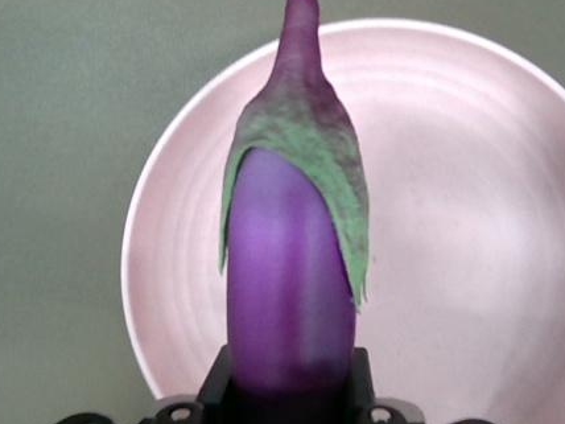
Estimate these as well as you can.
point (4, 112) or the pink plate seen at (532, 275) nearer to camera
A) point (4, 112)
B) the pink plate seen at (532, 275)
B)
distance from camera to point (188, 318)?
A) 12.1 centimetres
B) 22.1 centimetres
B)
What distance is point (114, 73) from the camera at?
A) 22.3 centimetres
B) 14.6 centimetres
A)
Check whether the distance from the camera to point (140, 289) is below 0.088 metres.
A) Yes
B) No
B)
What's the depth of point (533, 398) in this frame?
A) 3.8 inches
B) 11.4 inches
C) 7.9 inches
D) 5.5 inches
C)
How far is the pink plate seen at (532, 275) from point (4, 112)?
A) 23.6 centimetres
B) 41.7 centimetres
A)
